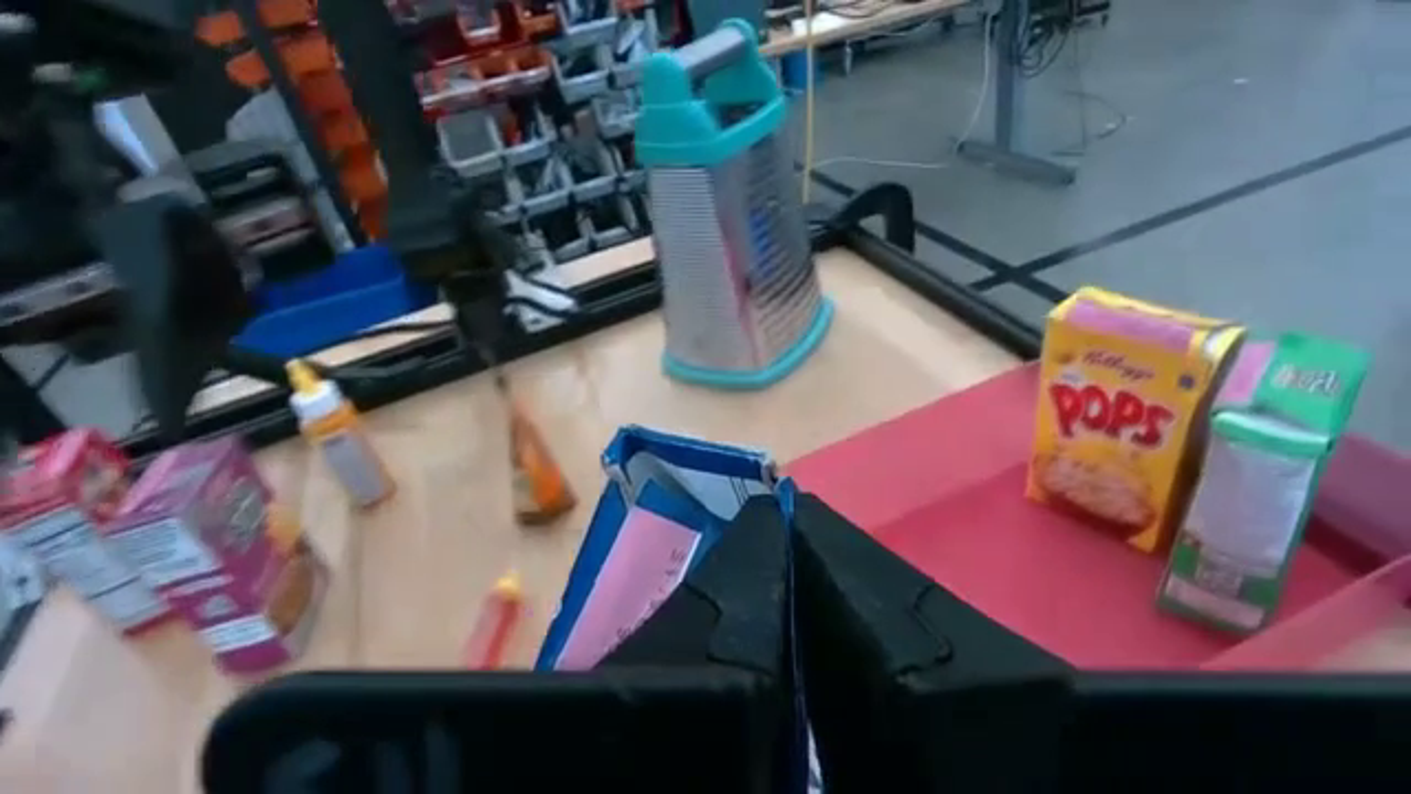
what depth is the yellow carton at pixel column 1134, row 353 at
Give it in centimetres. 33.0 cm from the camera.
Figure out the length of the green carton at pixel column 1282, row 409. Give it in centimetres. Maybe 13.2 cm.
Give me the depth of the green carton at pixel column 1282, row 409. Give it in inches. Estimated at 10.6 in.
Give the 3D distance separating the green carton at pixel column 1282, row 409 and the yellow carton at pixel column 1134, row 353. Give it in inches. About 2.7 in.
